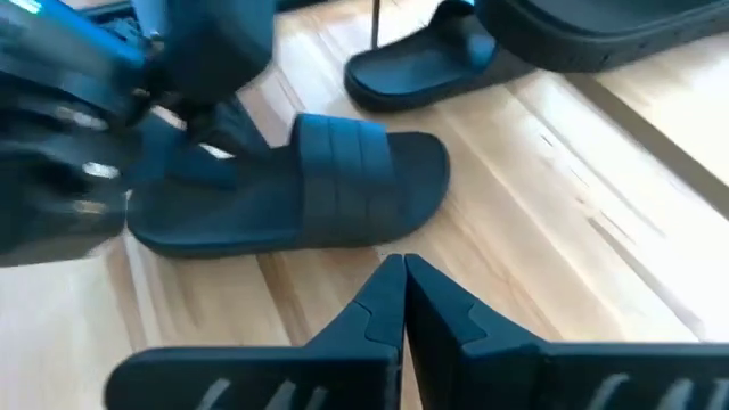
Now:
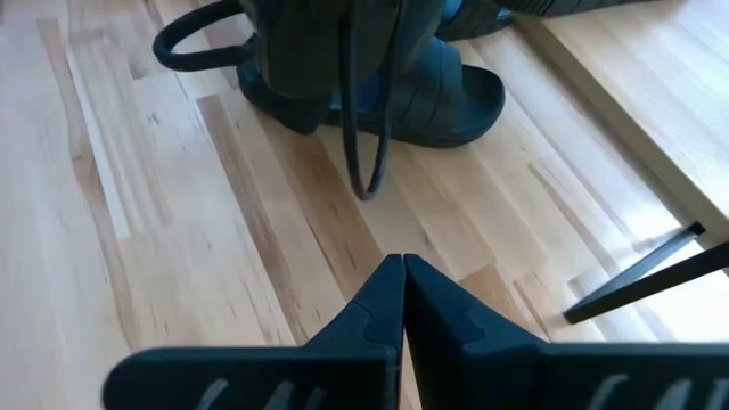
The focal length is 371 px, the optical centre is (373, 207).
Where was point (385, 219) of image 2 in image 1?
hidden
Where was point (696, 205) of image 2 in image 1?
out of view
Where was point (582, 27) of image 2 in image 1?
[642, 77]
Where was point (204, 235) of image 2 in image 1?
[236, 335]
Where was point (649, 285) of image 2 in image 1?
out of view
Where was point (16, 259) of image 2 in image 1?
[51, 377]
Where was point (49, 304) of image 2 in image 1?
out of view
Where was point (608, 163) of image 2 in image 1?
[684, 206]
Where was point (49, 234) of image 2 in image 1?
[83, 346]
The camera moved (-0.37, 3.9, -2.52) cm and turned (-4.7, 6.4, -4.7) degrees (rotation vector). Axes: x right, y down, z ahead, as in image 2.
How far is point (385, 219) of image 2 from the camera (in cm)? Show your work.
In image 1: hidden, so can't triangulate
Depth by eye ≈ 31.2 cm
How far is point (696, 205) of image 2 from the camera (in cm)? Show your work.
In image 1: out of view, so can't triangulate
Depth by eye ≈ 18.8 cm
